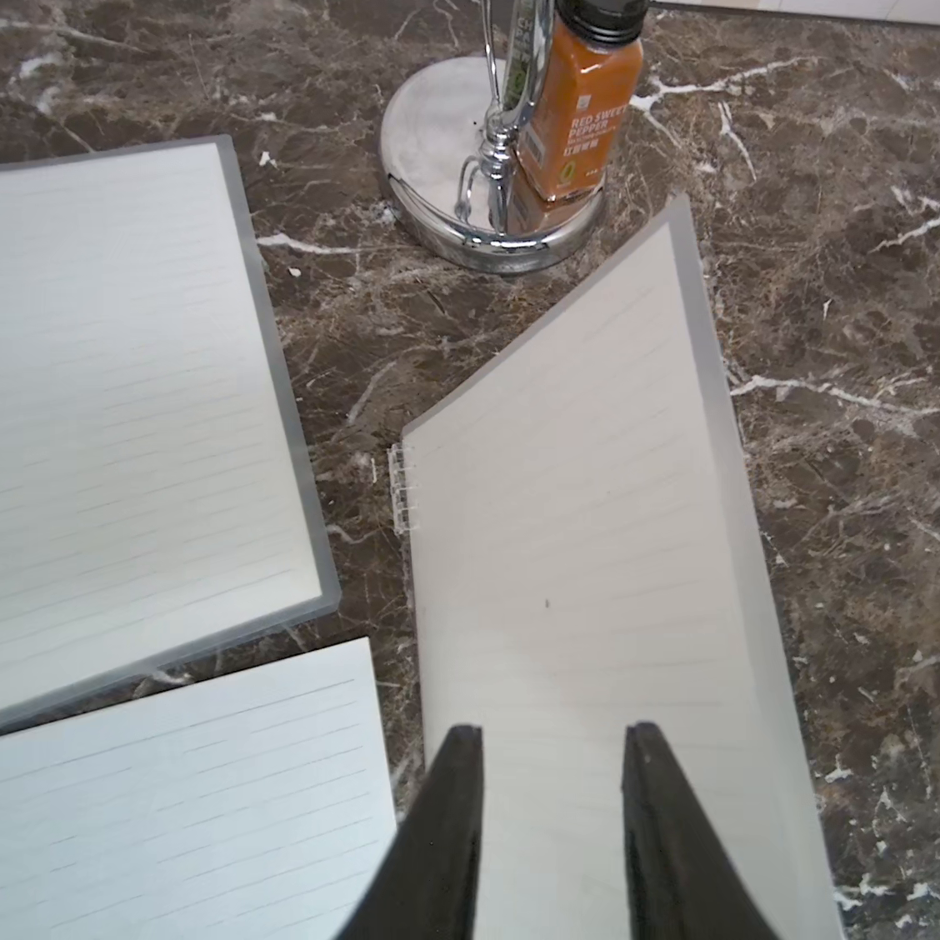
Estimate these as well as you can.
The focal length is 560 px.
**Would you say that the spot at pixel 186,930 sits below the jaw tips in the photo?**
yes

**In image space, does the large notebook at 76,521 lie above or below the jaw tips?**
above

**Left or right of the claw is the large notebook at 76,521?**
left

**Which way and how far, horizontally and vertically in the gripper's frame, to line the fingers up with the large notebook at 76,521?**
left 213 mm, down 56 mm

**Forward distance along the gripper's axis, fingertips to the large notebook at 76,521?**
roughly 147 mm

